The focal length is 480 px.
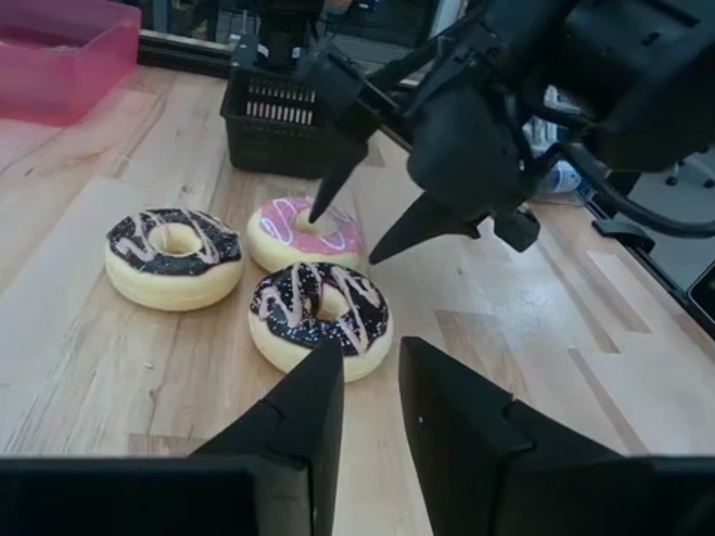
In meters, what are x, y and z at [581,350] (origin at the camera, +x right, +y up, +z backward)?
(0.154, -0.057, -0.339)

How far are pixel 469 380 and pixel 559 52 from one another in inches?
8.21

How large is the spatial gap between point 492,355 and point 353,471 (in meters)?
0.13

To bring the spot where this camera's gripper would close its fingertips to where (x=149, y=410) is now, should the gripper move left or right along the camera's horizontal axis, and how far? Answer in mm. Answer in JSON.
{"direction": "left", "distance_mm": 104}

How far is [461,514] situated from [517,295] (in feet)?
1.07

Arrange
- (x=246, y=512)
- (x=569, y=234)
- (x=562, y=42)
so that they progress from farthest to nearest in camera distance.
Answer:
(x=569, y=234), (x=562, y=42), (x=246, y=512)

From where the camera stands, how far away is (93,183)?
0.37 metres

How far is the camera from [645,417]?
299 millimetres

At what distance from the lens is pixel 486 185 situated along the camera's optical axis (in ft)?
0.80

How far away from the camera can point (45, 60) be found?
1.313 ft

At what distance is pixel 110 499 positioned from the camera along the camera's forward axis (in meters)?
0.03

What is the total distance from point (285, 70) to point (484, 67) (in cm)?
45.4

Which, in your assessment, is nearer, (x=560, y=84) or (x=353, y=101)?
(x=560, y=84)

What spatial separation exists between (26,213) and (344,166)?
0.23 metres

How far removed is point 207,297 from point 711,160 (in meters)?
4.37

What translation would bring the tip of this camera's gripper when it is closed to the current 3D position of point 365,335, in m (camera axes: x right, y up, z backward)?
(0.000, -0.016, -0.150)

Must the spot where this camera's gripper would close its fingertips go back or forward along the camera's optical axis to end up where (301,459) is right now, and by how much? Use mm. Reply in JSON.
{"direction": "back", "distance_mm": 54}

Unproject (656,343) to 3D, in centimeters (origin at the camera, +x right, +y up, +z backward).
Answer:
(22.1, -5.6, -36.6)

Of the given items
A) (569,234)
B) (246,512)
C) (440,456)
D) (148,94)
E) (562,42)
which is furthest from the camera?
(148,94)

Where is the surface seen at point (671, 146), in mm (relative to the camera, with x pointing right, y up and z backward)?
(141, 55, -223)

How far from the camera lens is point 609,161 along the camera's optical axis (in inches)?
8.79

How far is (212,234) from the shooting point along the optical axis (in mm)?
299

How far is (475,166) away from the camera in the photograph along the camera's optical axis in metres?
0.24

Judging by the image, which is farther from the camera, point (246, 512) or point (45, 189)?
point (45, 189)

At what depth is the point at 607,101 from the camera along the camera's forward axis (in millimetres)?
216

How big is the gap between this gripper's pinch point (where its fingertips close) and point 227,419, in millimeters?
149

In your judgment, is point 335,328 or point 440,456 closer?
point 440,456
